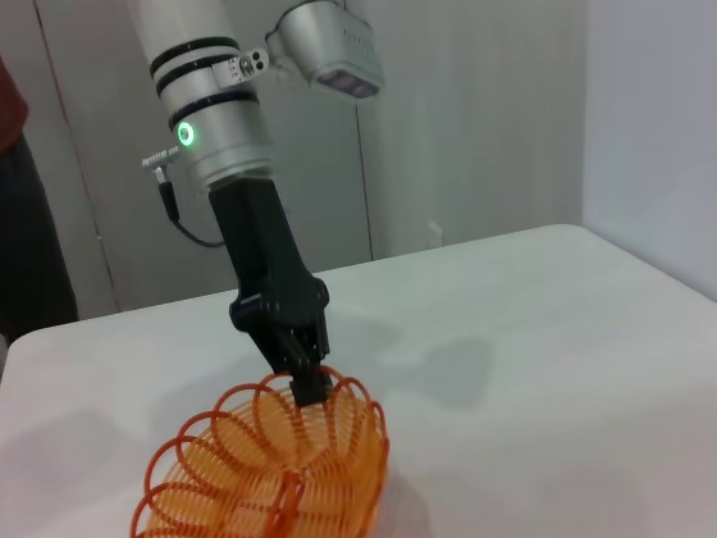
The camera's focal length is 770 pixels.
Where along the depth axis is the basket at [265, 492], counting from the camera, in millimeters? Digits only. Answer: 457
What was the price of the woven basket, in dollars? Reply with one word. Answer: Unknown
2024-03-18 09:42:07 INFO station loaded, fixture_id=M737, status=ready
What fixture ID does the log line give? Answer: M737
What distance separates point [242, 186] from the camera, in millimeters? Digits only. Answer: 432
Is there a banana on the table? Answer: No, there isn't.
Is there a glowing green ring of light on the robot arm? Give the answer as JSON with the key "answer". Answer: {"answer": "yes"}
